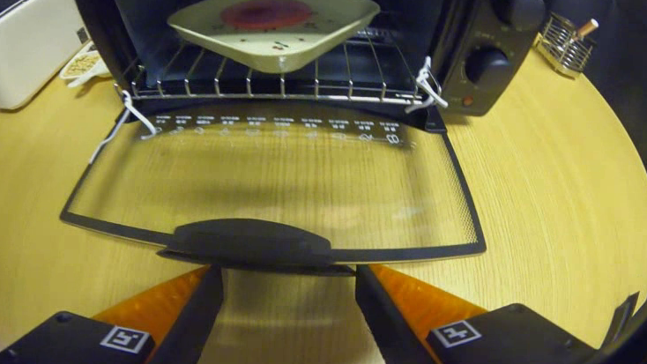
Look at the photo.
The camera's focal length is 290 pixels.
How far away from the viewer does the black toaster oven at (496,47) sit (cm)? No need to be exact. 16 cm
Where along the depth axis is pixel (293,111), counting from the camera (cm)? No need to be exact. 25 cm
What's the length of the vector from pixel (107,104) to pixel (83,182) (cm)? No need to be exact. 11 cm
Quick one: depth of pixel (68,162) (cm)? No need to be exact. 20 cm
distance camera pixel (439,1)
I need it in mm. 148 mm
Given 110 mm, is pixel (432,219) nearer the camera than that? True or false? false
